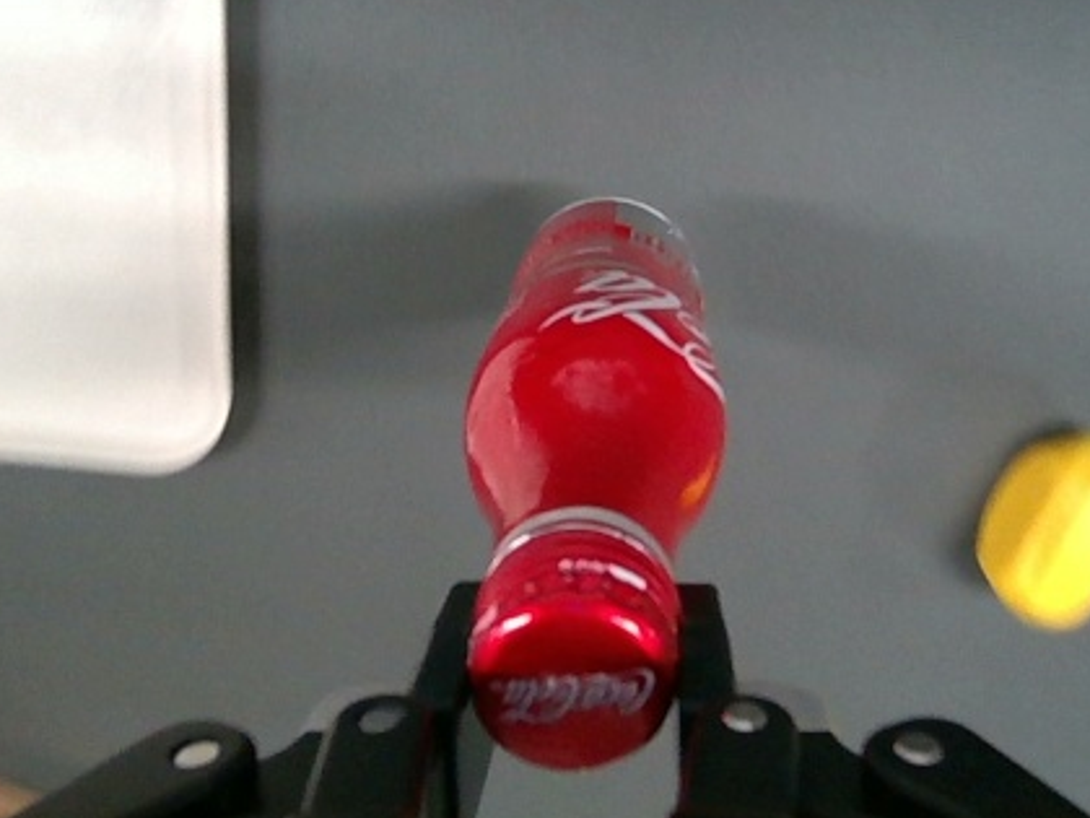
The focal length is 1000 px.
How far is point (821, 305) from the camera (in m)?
0.40
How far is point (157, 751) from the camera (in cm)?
10.2
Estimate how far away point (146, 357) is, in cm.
39.0
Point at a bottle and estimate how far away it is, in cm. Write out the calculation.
Pixel: (598, 406)
Edge pixels: (473, 483), (712, 483)
Span in the image = 712 - 473 = 239 px
Actual span ≈ 4.2 cm
Depth = focal length * actual span / span in the image = 1000 * 4.2 / 239 = 17.6 cm
